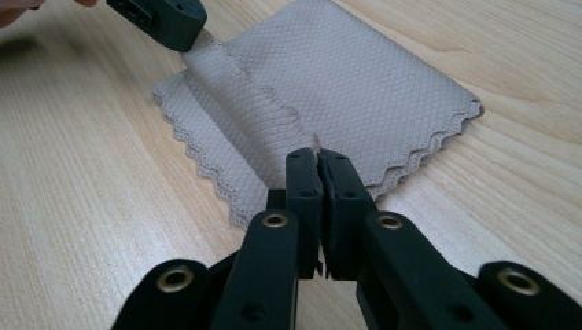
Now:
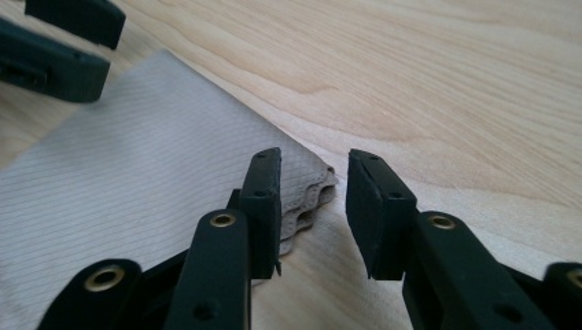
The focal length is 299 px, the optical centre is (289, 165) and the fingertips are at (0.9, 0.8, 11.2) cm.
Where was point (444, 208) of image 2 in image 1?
[570, 158]
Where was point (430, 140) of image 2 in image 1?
[558, 104]
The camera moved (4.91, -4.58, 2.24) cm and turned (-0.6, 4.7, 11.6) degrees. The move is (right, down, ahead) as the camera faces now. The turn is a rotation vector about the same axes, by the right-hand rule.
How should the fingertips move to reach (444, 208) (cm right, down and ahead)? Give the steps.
Same point in image 1: (570, 158)
Lens distortion: small
With the camera's turn undone = (570, 158) rotated by (0.6, -4.7, -11.6) degrees = (521, 105)
Parallax in y = 105 - 208 = -103 px
Pixels from centre = 105 - 165 = -60 px
Depth = (focal length × move down - pixels from centre × move ahead) / parallax = (299 × (-4.58) - (-60) × 2.24) / (-103) = (-1369.42 - (-134.4)) / (-103) = -1235.02 / (-103) = 12.0 cm
Right of the camera = (x - centre x) × depth / focal length = (444 - 289) × 12.0 / 299 = 6.2 cm
Down from the camera = (y - centre y) × depth / focal length = (208 - 165) × 12.0 / 299 = 1.7 cm
From the fingertips = (right, down, depth) - fingertips = (6.2, 1.7, 12.0) - (0.9, 0.8, 11.2) = (5.3, 0.9, 0.8) cm
Would closing now pinch that exact spot? no
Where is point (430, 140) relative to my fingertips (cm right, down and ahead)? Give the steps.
Same point in image 1: (558, 104)
Lens distortion: small
With the camera's turn undone = (558, 104) rotated by (0.6, -4.7, -11.6) degrees = (501, 57)
Parallax in y = 57 - 140 = -83 px
Pixels from centre = 57 - 165 = -108 px
Depth = (focal length × move down - pixels from centre × move ahead) / parallax = (299 × (-4.58) - (-108) × 2.24) / (-83) = (-1369.42 - (-241.92)) / (-83) = -1127.5 / (-83) = 13.6 cm
Right of the camera = (x - centre x) × depth / focal length = (430 - 289) × 13.6 / 299 = 6.4 cm
Down from the camera = (y - centre y) × depth / focal length = (140 - 165) × 13.6 / 299 = -1.1 cm
From the fingertips = (right, down, depth) - fingertips = (6.4, -1.1, 13.6) - (0.9, 0.8, 11.2) = (5.5, -1.9, 2.4) cm
Would closing now pinch that exact spot? no
